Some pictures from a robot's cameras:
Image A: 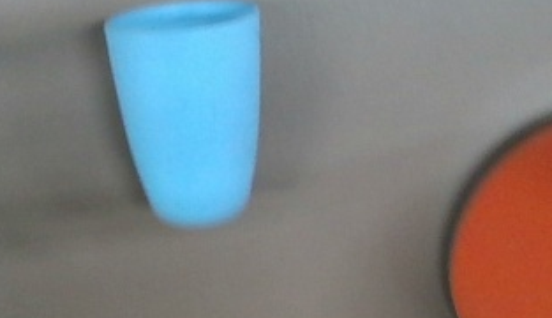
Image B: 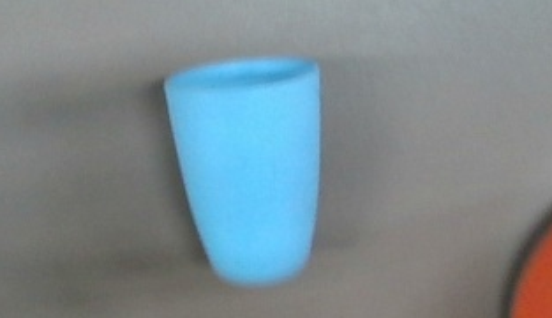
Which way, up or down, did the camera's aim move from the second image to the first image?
down
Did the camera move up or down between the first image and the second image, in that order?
up
